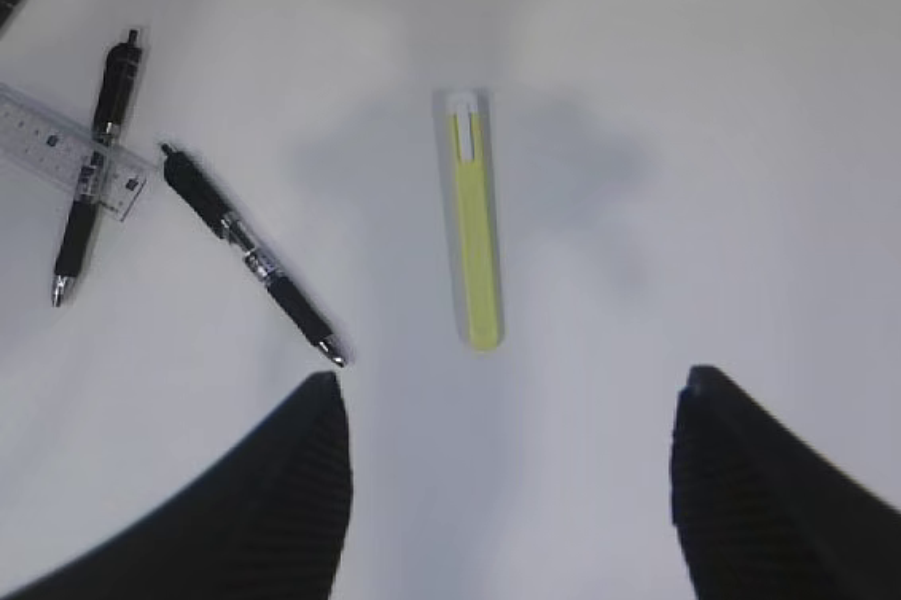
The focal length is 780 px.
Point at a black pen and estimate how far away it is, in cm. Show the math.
Pixel: (182, 174)
Opposite edges: (164, 153), (343, 354)
Size in pixels = √((343 - 164)² + (354 - 153)²) = 269 px
True size ≈ 13.9 cm
Distance from the camera = focal length × true size / size in pixels = 780 × 13.9 / 269 = 40.3 cm
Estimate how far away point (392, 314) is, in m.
0.389
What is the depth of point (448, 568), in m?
0.371
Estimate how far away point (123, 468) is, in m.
0.389
